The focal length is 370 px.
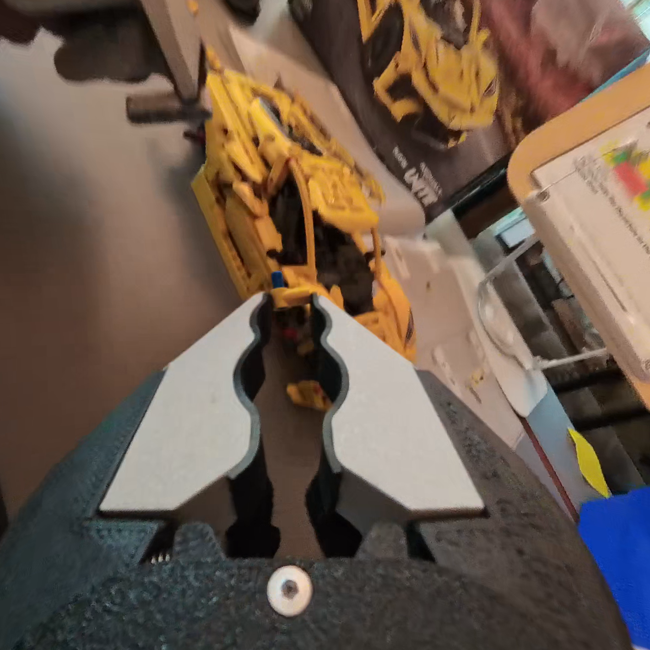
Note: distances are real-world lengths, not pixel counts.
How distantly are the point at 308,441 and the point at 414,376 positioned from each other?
149 millimetres

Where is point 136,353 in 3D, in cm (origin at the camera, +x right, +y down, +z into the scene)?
(-9.6, 1.5, 17.8)

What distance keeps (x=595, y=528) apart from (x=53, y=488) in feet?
1.680

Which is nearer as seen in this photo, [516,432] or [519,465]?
[519,465]

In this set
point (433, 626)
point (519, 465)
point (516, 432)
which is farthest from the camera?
point (516, 432)

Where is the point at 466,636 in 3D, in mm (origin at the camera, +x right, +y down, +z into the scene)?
(17, 38, 46)

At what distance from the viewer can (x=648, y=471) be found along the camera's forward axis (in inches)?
79.70

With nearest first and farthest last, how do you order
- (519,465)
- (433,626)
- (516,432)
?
(433,626)
(519,465)
(516,432)

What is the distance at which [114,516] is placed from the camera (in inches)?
2.33

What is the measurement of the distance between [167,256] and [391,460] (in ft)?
0.639

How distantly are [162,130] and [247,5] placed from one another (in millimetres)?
271

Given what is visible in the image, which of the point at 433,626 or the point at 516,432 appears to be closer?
the point at 433,626

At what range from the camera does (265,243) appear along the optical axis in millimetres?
224

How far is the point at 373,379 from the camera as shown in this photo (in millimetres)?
92

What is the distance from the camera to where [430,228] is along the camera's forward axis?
1.818 feet

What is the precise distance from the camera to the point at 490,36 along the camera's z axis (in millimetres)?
448

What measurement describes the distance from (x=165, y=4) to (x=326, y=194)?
0.132 metres

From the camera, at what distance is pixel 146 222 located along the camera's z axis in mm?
219

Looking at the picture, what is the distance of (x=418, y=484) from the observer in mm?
68

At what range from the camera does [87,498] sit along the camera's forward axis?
0.061 meters

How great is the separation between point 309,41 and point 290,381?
0.552 metres

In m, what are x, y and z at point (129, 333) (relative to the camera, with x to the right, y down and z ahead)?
(-0.100, 0.004, 0.180)
